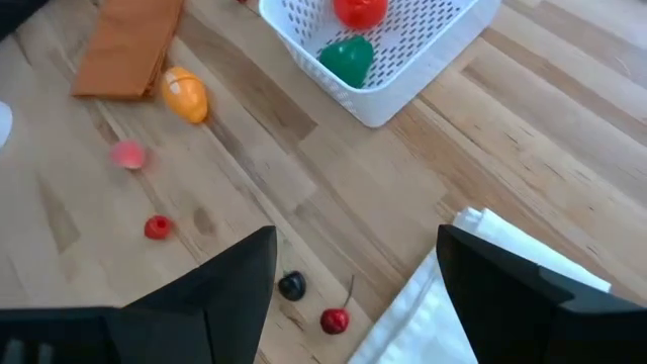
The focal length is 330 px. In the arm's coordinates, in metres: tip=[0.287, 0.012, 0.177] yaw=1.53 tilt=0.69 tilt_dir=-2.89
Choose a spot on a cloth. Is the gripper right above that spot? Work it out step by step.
Cloth: pixel (417, 334)
Going straight down, the gripper lands at: (393, 266)
Gap right in the picture ≈ 0.015 m
Gap up in the picture ≈ -0.052 m
Picture right, in the arm's axes = (cos(yaw), sin(yaw)) = (cos(1.53), sin(1.53)) = (0.041, 0.999)
Picture up, in the arm's axes = (-sin(yaw), cos(yaw)) = (-0.999, 0.041)
Move = gap right * picture right + gap up * picture up = 0.015 * (0.041, 0.999) + (-0.052) * (-0.999, 0.041) = (0.053, 0.013) m
Goal = tip + move = (0.287, 0.012) + (0.053, 0.013) = (0.340, 0.025) m
Distance to move = sqrt(0.053^2 + 0.013^2) = 0.055 m
Lined up (within 0.02 m)? 0.055 >= 0.02, so no
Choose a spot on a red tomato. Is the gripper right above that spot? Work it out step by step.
Red tomato: pixel (362, 15)
Going straight down, the gripper lands at: (393, 266)
Gap right in the picture ≈ -0.015 m
Gap up in the picture ≈ 0.235 m
Picture right, in the arm's axes = (cos(yaw), sin(yaw)) = (cos(1.53), sin(1.53)) = (0.041, 0.999)
Picture up, in the arm's axes = (-sin(yaw), cos(yaw)) = (-0.999, 0.041)
Move = gap right * picture right + gap up * picture up = -0.015 * (0.041, 0.999) + 0.235 * (-0.999, 0.041) = (-0.235, -0.005) m
Goal = tip + move = (0.287, 0.012) + (-0.235, -0.005) = (0.052, 0.007) m
Distance to move = sqrt((-0.235)^2 + (-0.005)^2) = 0.235 m
Lined up (within 0.02 m)? 0.235 >= 0.02, so no
